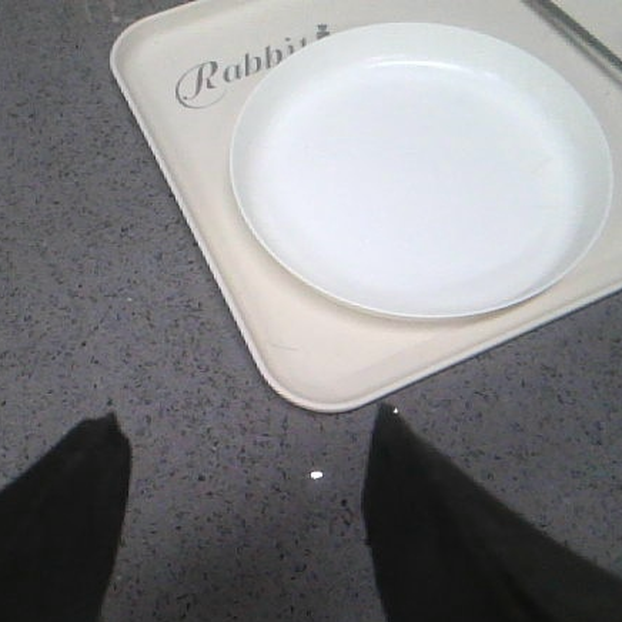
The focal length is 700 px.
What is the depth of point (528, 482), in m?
0.286
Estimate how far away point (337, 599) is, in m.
0.269
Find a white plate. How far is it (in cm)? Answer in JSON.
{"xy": [421, 170], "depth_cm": 36.2}
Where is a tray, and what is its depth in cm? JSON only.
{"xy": [190, 63], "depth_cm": 41.1}
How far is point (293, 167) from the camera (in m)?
0.368
